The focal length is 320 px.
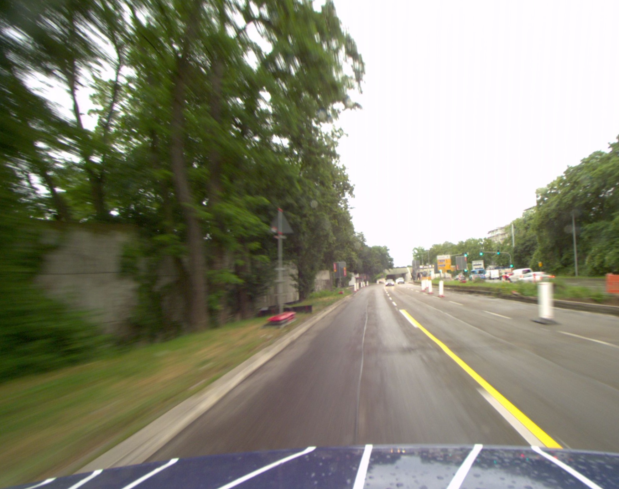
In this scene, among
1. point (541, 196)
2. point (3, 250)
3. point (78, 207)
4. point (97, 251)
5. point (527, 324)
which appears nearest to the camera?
point (3, 250)

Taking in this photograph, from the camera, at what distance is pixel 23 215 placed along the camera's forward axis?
8.36 meters

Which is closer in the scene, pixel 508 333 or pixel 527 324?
pixel 508 333

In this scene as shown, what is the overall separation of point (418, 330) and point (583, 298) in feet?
37.4

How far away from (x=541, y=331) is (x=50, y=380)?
1152 cm

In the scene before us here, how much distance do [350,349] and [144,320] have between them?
720cm

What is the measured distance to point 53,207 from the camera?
14.5m

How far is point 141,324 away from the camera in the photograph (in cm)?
1124

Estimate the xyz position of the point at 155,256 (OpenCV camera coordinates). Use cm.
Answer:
(-630, 66, 1541)

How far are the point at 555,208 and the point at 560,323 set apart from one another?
149 ft

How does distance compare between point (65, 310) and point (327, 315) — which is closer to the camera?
point (65, 310)

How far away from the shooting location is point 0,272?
7110 mm

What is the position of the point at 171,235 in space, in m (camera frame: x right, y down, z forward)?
(-5.54, -0.25, 15.09)

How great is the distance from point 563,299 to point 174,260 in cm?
1894

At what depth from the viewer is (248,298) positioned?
16.7 meters

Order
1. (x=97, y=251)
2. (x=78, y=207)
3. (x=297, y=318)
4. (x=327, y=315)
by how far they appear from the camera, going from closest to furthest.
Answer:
1. (x=97, y=251)
2. (x=297, y=318)
3. (x=327, y=315)
4. (x=78, y=207)

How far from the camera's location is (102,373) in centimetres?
686

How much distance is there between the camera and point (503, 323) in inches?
382

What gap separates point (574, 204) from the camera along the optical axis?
1547 inches

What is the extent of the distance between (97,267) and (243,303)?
670 cm

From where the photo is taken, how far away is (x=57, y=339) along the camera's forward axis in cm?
775

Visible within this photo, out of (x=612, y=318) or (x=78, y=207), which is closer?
(x=612, y=318)

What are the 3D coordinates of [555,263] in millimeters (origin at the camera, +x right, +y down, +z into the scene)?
(40654, 2854, 46832)
